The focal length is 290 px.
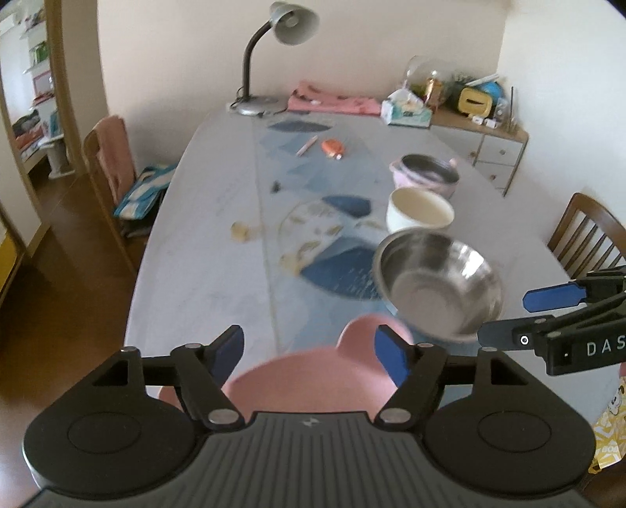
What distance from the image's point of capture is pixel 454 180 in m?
0.52

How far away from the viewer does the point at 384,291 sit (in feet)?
1.05

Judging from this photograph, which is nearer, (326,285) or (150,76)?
(326,285)

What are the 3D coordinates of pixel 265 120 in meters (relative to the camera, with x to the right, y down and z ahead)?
(-0.141, -0.442, 0.842)

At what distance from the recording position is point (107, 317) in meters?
1.13

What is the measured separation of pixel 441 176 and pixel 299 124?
18.78 inches

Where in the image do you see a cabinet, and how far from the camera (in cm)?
(493, 152), 104.7 cm

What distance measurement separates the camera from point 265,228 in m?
0.47

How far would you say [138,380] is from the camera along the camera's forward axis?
0.223 ft

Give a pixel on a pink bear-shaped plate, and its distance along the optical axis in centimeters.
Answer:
(313, 375), 25.1 centimeters

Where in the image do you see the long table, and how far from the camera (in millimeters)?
(204, 250), 422 millimeters

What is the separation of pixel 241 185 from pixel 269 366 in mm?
412

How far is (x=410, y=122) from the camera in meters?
0.89

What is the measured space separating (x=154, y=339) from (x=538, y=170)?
1.51 meters

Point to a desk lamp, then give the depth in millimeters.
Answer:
(247, 64), 808 millimeters

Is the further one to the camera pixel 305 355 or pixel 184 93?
pixel 184 93

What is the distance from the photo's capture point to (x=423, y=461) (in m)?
0.04

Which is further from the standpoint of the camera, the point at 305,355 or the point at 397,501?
the point at 305,355

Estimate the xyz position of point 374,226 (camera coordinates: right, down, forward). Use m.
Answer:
(0.110, -0.058, 0.488)

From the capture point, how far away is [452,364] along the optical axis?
85 millimetres

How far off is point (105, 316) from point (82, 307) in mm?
177
